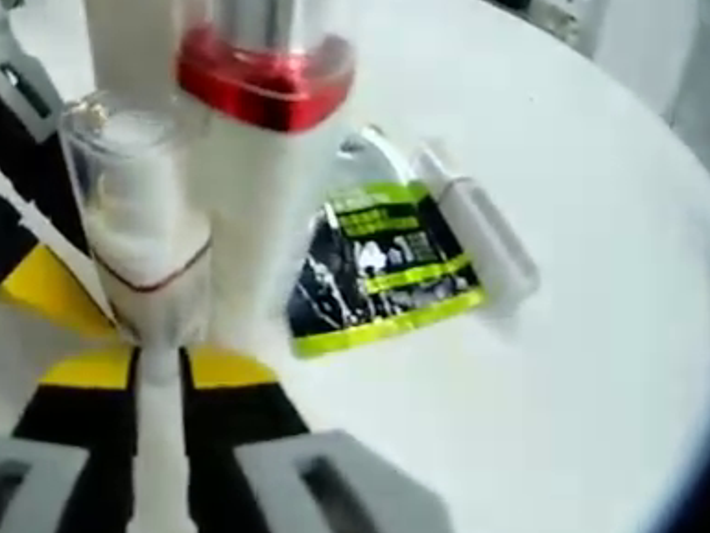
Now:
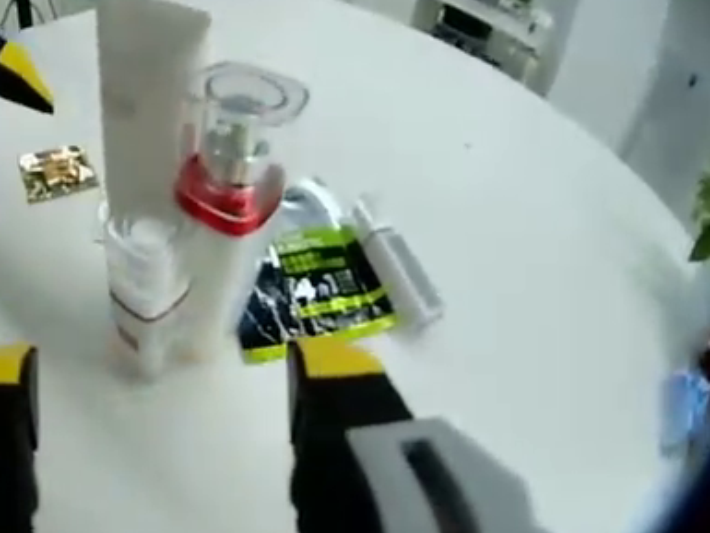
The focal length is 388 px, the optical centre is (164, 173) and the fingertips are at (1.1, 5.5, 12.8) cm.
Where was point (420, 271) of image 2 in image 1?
[509, 232]
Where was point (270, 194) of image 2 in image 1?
[330, 75]
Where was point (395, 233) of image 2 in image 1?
[475, 185]
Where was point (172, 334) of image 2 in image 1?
[188, 317]
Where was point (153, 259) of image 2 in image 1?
[138, 168]
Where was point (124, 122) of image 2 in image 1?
out of view
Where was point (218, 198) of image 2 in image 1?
[248, 68]
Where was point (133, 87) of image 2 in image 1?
out of view
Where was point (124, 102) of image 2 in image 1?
out of view
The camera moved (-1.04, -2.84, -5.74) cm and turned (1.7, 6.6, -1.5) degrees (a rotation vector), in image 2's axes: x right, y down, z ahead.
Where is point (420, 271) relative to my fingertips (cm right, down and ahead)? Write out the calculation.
Match in image 1: (509, 232)
Lens distortion: too large to triangulate
Depth by eye ≈ 22.6 cm
Right of the camera ≈ 18.3 cm
Down from the camera ≈ 7.0 cm
From the fingertips = (right, down, depth) - fingertips = (18.3, 7.0, 22.6) - (1.1, 5.5, 12.8) = (17.2, 1.5, 9.8) cm
Would closing now pinch that exact spot? no
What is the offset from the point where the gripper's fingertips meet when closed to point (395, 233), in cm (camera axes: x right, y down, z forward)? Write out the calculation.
Match in image 1: (475, 185)
Lens distortion: too large to triangulate
Depth by eye ≈ 25.3 cm
Right of the camera ≈ 17.4 cm
Down from the camera ≈ 4.5 cm
From the fingertips = (right, down, depth) - fingertips = (17.4, 4.5, 25.3) - (1.1, 5.5, 12.8) = (16.3, -1.0, 12.5) cm
Would closing now pinch that exact spot? no
